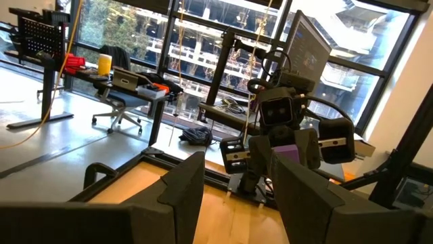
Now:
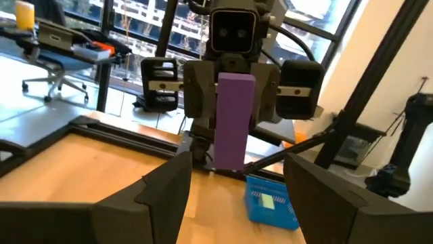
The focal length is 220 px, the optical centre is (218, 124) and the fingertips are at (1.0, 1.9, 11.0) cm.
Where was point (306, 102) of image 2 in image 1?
[346, 148]
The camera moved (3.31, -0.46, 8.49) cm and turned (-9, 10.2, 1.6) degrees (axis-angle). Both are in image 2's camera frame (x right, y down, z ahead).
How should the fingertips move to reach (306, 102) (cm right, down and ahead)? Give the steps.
Same point in image 1: (346, 148)
Lens distortion: small
With the camera's turn undone = (346, 148) rotated by (9, -10.2, -1.6) degrees = (298, 110)
Disparity in x = 298 − 306 = -8 px, too small to triangulate
Depth by eye ≈ 24.4 cm
Right of the camera = (x − centre x) × depth ÷ focal length = (306 − 218) × 24.4 ÷ 220 = 9.8 cm
Down from the camera = (y − centre y) × depth ÷ focal length = (102 − 124) × 24.4 ÷ 220 = -2.4 cm
From the fingertips = (right, down, depth) − fingertips = (9.8, -2.4, 24.4) − (1.0, 1.9, 11.0) = (8.8, -4.3, 13.4) cm
If I closed now, would that point be between the fingertips? no
